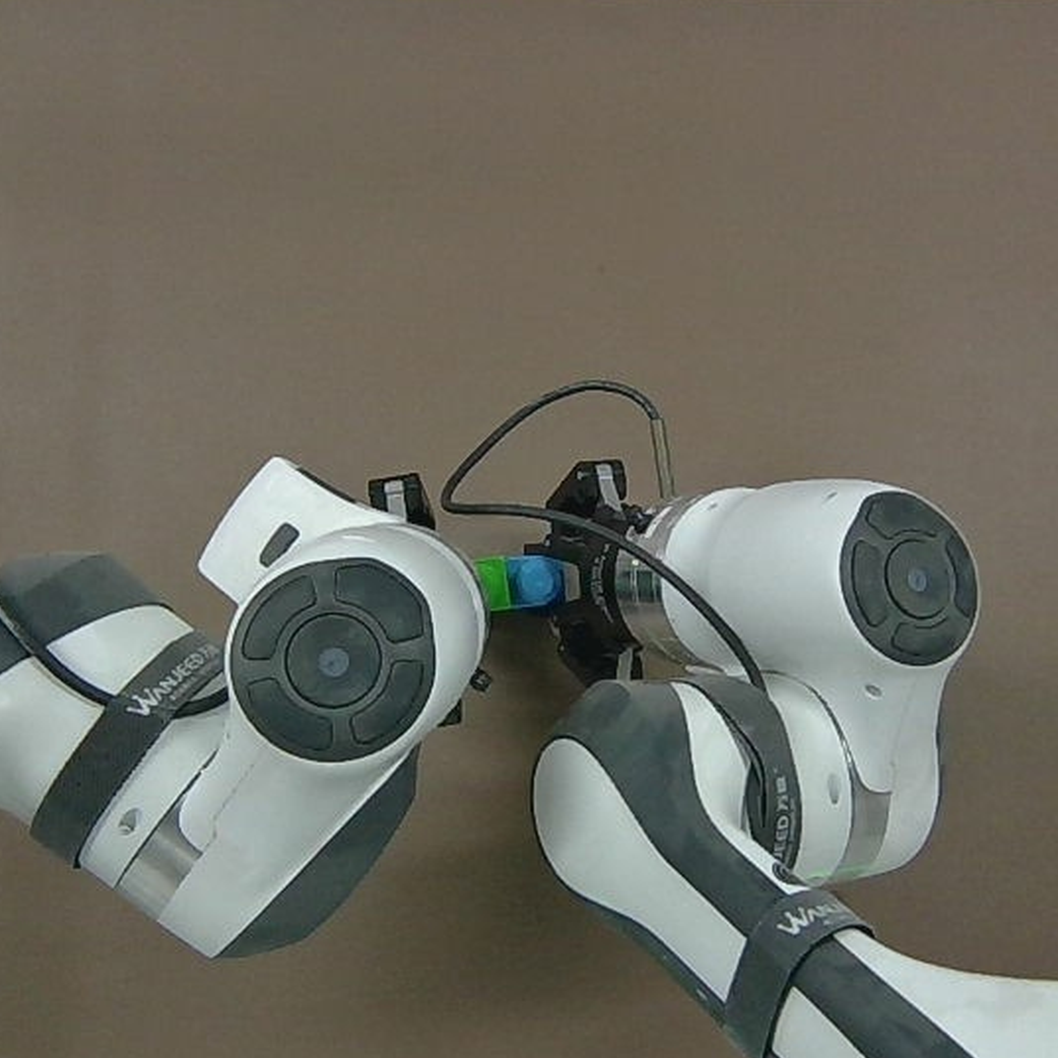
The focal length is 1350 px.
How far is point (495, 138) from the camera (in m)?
0.889
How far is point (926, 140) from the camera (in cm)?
89.0
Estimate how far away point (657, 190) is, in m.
0.886
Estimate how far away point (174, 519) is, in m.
0.865
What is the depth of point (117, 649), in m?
0.494
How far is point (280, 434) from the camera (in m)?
0.873
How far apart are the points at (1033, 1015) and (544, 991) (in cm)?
45.3
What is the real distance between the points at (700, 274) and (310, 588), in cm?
49.6
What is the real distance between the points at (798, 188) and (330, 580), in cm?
54.5
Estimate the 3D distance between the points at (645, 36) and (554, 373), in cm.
23.3
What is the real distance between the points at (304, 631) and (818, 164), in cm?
57.3
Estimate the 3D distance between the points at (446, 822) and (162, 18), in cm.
55.9
